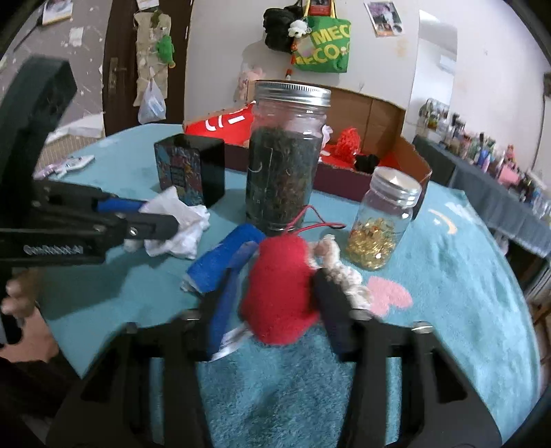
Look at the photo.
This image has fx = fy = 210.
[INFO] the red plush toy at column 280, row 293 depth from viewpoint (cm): 10.9
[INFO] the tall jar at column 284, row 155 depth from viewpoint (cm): 14.4
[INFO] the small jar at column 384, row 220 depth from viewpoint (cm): 14.3
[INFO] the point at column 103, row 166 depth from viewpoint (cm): 28.9
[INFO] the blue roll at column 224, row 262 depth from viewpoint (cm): 13.9
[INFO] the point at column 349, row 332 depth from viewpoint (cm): 6.9
